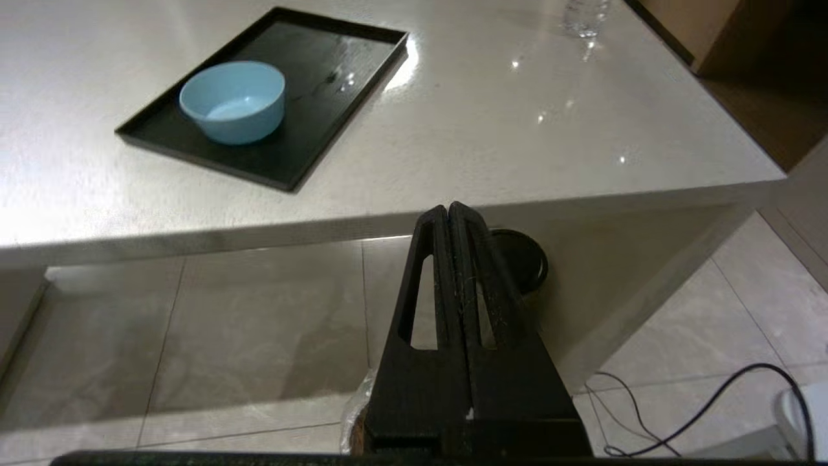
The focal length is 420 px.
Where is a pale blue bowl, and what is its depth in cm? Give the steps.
Pixel: (231, 98)
Edge pixels: (179, 102), (284, 102)
Size in pixels = 284 - 179 = 105 px
True size ≈ 12.2 cm
Depth = focal length · true size / size in pixels = 420 · 12.2 / 105 = 48.8 cm
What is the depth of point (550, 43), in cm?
67.7
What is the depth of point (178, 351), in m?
1.216
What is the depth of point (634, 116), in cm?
56.5
